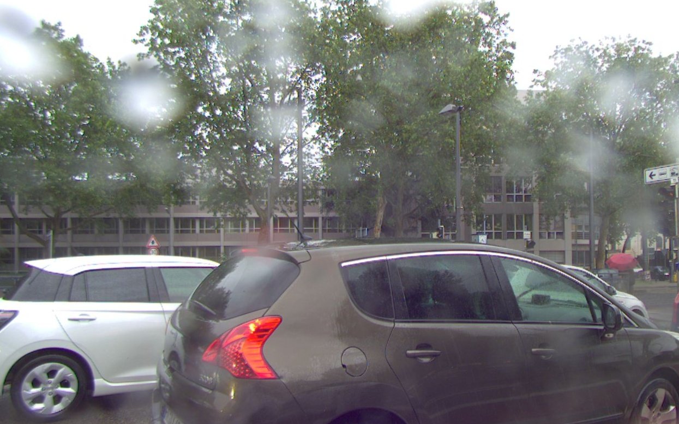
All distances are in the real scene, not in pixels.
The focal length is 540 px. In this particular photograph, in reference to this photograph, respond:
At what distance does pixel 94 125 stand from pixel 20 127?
5.31 metres

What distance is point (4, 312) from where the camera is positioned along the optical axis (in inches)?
191

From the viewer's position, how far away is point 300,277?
2790mm

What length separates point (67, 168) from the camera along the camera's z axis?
46.0 metres

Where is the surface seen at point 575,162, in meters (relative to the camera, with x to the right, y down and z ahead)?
(19.94, -4.03, 44.88)

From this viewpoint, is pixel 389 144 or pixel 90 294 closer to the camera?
pixel 90 294

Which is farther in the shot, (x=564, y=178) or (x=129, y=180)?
(x=129, y=180)

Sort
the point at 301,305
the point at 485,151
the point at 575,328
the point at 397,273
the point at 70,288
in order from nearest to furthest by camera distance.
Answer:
the point at 301,305
the point at 397,273
the point at 575,328
the point at 70,288
the point at 485,151

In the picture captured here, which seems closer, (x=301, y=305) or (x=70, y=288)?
(x=301, y=305)

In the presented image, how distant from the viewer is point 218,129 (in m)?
33.0

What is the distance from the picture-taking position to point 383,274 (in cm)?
293

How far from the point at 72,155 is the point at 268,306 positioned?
49061 millimetres

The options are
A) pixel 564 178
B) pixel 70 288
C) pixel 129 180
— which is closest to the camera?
pixel 70 288

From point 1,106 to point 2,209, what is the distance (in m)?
20.7

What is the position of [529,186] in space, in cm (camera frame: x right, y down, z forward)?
(1985, -254, 5543)

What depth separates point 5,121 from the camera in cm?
4370

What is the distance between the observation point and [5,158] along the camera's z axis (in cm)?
4396

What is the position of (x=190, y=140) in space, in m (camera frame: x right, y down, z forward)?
(-9.44, -4.33, 34.91)

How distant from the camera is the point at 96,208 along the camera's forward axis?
5310cm

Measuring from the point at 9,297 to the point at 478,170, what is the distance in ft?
154

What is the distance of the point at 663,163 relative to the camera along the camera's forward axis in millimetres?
15921

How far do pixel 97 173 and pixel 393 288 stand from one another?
49237 mm

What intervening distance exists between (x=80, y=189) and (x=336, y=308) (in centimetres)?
4795
